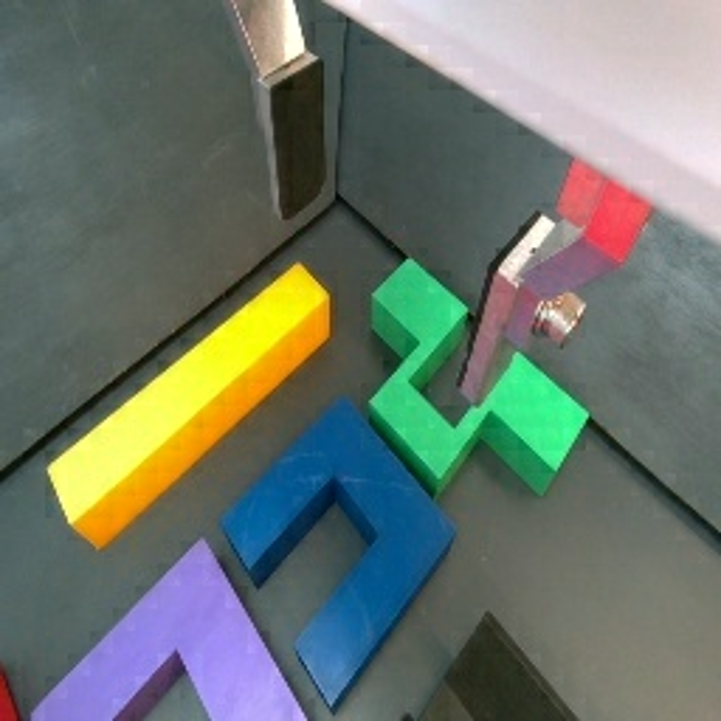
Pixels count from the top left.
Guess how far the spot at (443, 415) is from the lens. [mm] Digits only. 327
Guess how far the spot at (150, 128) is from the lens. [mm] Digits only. 337
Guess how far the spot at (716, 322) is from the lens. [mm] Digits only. 281
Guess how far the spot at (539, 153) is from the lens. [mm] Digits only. 335
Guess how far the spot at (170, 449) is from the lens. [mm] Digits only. 285
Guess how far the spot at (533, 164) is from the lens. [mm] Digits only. 338
